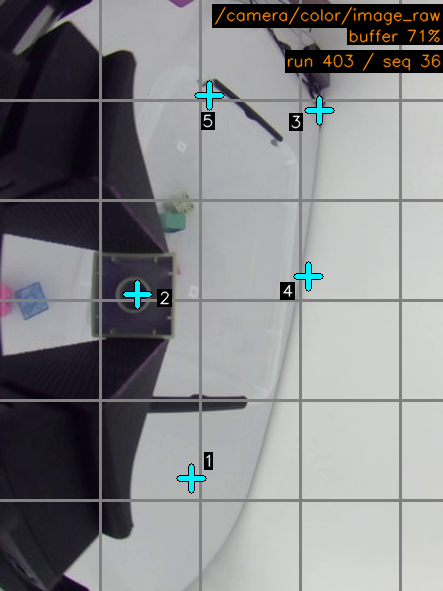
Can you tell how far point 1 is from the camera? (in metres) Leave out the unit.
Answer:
0.402
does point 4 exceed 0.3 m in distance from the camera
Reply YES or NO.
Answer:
YES
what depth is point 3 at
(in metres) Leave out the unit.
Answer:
0.767
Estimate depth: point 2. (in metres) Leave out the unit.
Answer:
0.098
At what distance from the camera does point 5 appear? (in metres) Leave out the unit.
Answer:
0.223
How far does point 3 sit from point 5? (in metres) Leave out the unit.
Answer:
0.781
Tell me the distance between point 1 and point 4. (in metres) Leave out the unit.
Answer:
0.485
